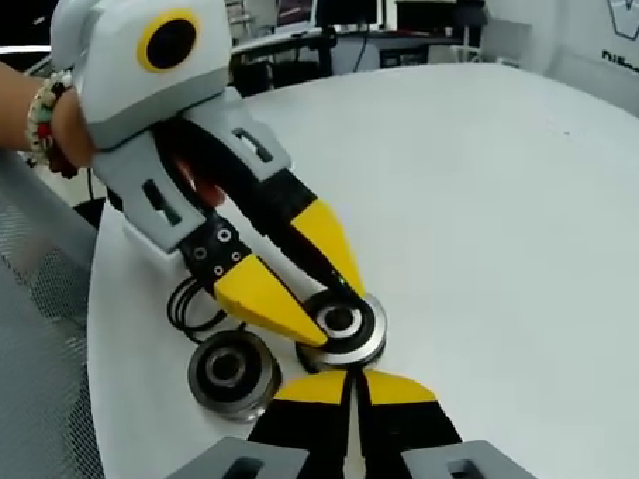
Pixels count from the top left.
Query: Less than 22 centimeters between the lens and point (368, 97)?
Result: no
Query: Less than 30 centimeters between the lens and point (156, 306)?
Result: yes
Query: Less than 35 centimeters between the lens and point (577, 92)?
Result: no
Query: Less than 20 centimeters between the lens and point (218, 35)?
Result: yes
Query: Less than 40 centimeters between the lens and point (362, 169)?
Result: yes
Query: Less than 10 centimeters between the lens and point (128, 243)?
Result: no
